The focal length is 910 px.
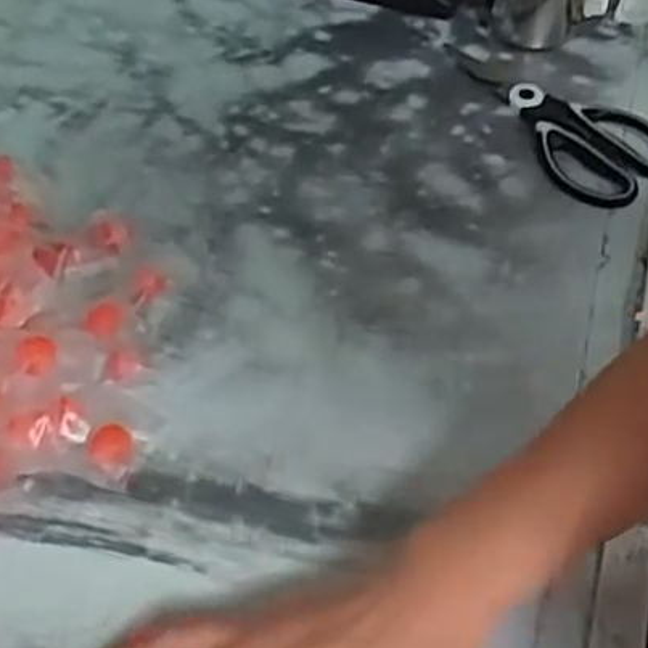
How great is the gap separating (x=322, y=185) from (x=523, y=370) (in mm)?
184

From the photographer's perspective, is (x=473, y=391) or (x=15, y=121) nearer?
(x=473, y=391)

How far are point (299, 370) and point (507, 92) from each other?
0.929 ft

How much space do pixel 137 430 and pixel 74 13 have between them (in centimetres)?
39.6

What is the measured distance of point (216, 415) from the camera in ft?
1.596

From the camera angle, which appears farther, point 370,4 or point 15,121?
point 370,4

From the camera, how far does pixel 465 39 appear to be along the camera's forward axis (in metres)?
0.692

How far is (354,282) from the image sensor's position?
54.5 cm

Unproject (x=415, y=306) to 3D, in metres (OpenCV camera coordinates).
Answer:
(0.054, -0.011, 0.537)

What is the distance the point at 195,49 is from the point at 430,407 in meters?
0.355

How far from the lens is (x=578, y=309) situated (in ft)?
1.754

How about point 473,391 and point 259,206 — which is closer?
point 473,391

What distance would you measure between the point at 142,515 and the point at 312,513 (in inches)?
3.24

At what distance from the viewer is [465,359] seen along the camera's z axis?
514 mm

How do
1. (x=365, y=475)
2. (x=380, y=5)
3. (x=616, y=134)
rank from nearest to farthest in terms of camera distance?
(x=365, y=475)
(x=616, y=134)
(x=380, y=5)

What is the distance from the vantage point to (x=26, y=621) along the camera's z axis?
1.385 ft

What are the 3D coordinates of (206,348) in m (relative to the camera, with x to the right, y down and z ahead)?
(-0.066, 0.013, 0.513)

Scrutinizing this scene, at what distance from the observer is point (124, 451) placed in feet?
1.527

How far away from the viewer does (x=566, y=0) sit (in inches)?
26.74

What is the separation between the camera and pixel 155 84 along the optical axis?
0.660 meters

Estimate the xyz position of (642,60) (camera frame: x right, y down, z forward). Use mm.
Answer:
(246, -203, 679)

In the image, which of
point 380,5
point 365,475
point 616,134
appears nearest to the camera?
point 365,475

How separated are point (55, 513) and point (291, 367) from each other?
0.458 feet
